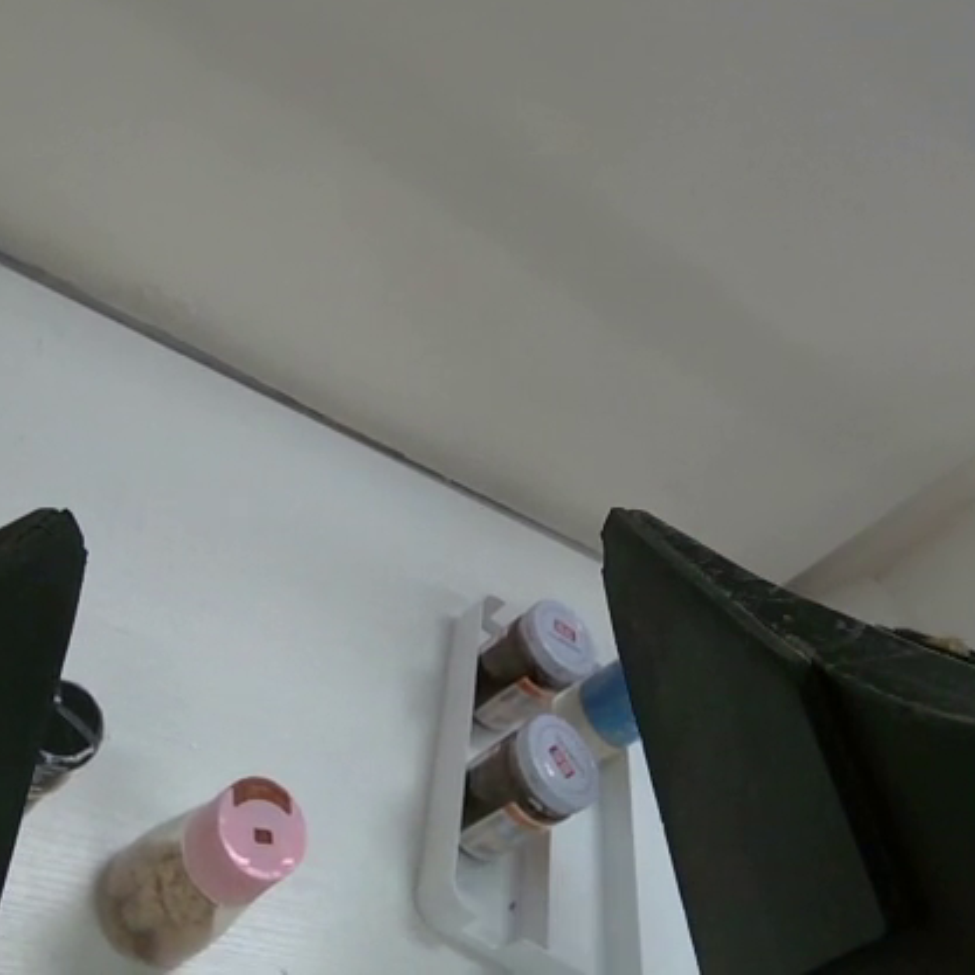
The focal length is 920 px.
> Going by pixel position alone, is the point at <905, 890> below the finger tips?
Yes.
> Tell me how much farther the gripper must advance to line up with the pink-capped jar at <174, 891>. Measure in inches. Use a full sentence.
The pink-capped jar at <174, 891> lies ahead of the gripper tips, along the gripper axis, by 0.6 inches.
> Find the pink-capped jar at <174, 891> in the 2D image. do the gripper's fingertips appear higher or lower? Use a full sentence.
The gripper's fingertips are higher in the 2D image.
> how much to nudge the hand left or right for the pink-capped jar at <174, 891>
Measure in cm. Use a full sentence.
In the left-right direction, the pink-capped jar at <174, 891> is displaced from the claw by 8.7 centimeters to the left.
